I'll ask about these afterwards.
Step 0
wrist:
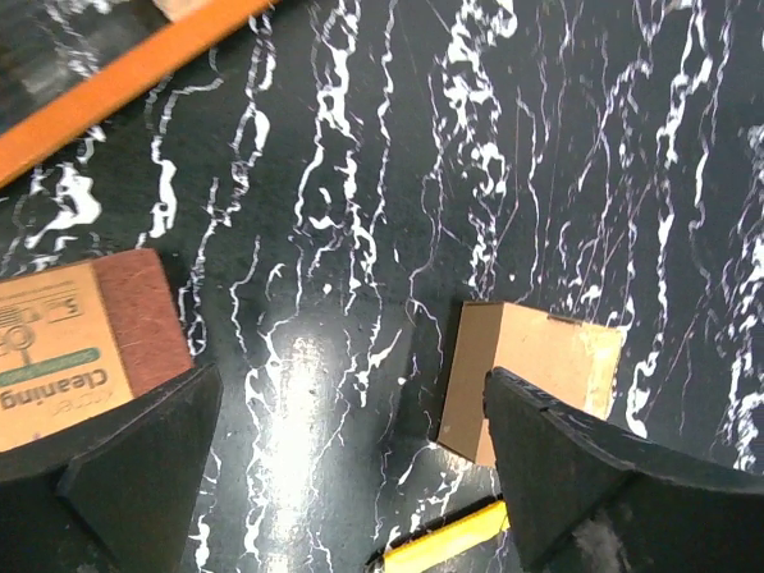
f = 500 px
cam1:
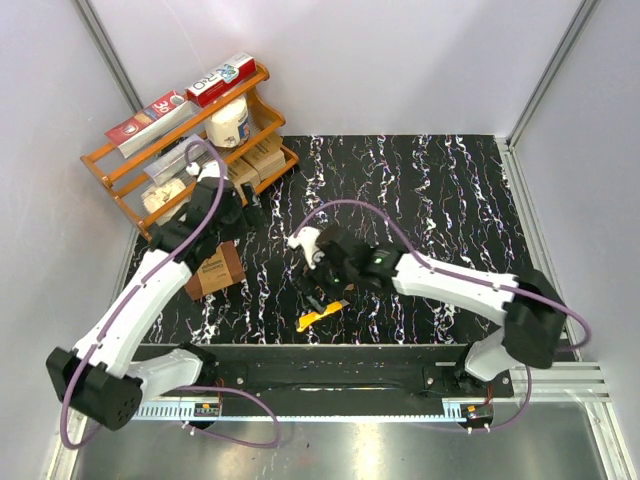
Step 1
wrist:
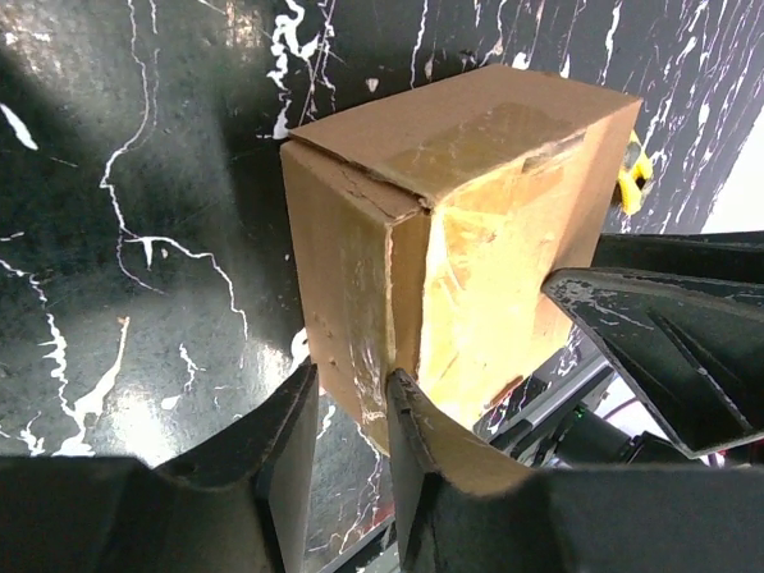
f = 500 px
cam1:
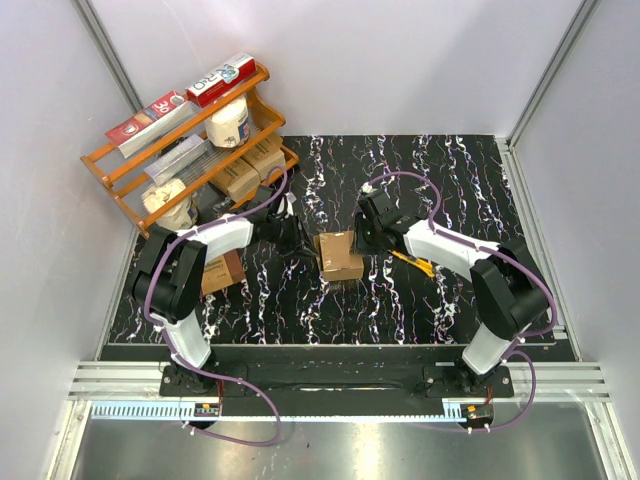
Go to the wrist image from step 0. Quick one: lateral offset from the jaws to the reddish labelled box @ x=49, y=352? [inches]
Measured left/right from the fingertips, the reddish labelled box @ x=49, y=352 sits 6.4 inches left.

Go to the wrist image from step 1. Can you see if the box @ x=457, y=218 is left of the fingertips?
no

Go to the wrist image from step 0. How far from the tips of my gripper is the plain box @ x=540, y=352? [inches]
Distance from the fingertips to the plain box @ x=540, y=352: 9.3 inches.

